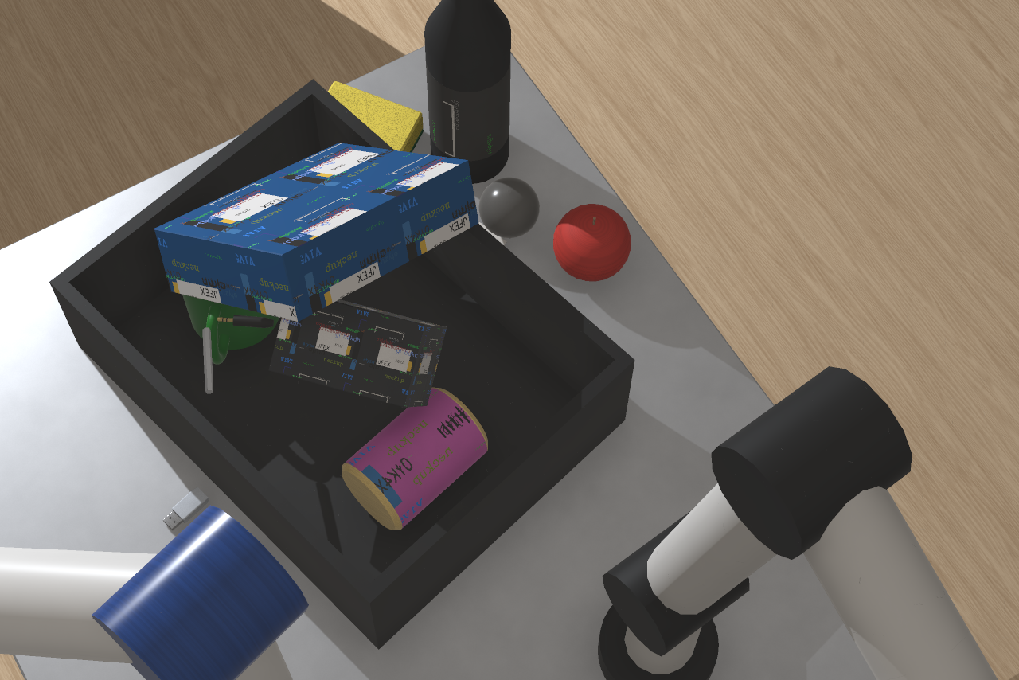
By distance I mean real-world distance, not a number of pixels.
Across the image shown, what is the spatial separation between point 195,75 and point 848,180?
93.3 centimetres

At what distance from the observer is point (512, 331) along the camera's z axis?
157.2 centimetres

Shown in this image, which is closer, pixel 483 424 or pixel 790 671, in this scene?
pixel 790 671

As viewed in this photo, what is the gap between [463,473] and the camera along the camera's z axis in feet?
4.964

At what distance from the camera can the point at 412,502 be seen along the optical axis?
144.2 centimetres

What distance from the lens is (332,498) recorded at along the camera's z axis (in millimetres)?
1501

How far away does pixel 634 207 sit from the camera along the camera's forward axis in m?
2.367

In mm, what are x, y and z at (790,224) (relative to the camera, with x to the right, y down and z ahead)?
(383, -157, 2356)

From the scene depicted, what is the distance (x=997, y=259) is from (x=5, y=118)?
1385 millimetres

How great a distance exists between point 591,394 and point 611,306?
19.3 cm

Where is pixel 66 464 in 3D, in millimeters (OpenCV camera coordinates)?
(-390, 110, 1518)

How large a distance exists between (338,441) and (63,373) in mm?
261

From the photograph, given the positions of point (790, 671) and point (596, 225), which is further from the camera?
point (596, 225)

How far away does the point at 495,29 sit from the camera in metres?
1.481

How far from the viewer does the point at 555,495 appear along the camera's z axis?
1509 mm

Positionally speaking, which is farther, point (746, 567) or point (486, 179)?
point (486, 179)

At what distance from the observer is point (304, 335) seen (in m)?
1.412
